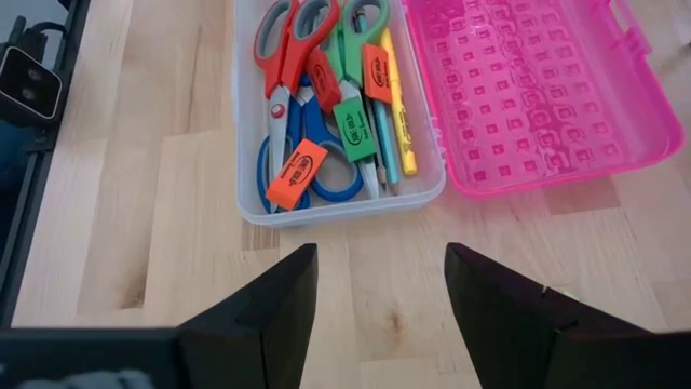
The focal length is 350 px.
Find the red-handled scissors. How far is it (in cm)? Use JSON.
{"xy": [282, 63], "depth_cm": 27.3}
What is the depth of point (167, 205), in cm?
25.6
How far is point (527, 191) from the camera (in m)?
0.24
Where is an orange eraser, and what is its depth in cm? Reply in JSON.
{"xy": [298, 172], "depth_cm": 23.3}
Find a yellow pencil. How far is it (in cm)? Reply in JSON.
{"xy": [400, 115], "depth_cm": 25.9}
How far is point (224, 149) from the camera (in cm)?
27.0
